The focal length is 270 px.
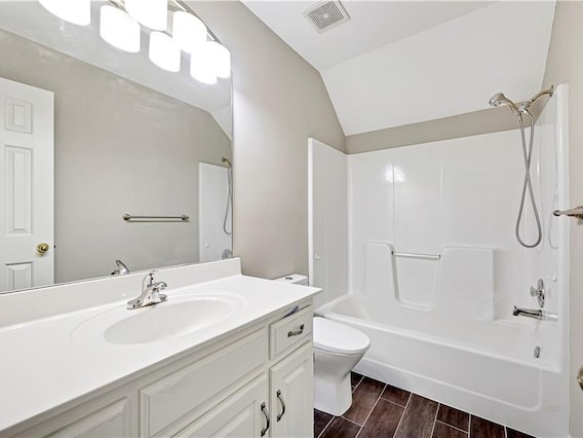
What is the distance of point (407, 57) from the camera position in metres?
2.06

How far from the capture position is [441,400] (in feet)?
5.73

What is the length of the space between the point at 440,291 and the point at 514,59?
1.80m

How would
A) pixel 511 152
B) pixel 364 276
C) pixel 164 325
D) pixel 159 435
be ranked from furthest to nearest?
pixel 364 276
pixel 511 152
pixel 164 325
pixel 159 435

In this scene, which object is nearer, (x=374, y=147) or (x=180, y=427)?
(x=180, y=427)

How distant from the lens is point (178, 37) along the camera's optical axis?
1245mm

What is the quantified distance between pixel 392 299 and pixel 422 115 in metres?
1.71

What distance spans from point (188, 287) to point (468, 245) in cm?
225

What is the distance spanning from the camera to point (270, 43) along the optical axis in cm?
181

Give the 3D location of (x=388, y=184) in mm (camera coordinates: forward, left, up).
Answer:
(2640, -938, 337)

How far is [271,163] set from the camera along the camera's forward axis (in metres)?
1.78

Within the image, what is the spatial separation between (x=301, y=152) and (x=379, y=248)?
4.09 feet

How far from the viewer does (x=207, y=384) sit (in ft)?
2.33

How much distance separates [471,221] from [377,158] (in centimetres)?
98

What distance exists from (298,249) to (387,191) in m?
1.18

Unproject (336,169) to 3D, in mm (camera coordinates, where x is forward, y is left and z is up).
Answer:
(2590, -423, 483)

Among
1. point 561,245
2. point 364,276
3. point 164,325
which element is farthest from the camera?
point 364,276

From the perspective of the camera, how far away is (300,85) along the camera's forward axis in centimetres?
210

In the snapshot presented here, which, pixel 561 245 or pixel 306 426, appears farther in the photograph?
pixel 561 245

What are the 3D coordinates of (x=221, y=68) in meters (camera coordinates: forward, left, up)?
(1.44, 0.39, 0.83)

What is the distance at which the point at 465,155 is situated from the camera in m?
2.31

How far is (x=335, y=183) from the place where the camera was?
8.44 ft

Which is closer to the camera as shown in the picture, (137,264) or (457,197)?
(137,264)
